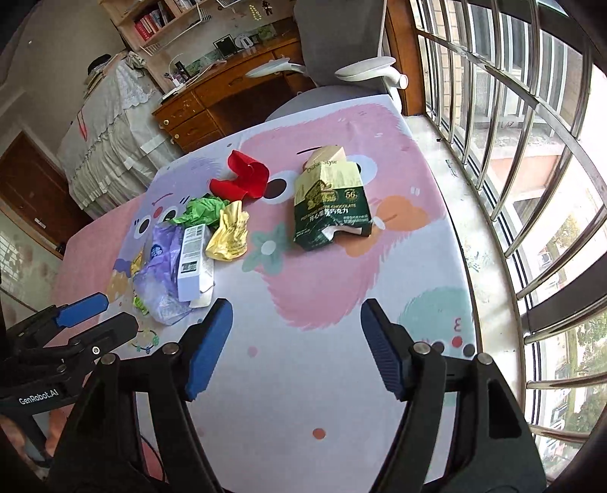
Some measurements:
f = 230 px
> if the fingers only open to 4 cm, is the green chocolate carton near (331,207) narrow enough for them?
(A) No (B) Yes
(A)
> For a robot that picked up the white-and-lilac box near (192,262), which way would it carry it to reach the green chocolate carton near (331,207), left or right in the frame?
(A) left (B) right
(B)
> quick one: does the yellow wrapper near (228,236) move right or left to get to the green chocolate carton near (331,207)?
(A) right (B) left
(A)
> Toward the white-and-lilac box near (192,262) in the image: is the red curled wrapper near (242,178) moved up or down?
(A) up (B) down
(B)
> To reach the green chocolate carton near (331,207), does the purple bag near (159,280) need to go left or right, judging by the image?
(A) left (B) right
(B)
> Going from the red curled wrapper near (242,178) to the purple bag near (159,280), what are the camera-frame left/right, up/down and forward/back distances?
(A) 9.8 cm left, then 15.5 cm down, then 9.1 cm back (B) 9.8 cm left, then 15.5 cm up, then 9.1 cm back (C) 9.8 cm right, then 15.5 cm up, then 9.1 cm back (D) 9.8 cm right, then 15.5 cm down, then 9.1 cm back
(A)
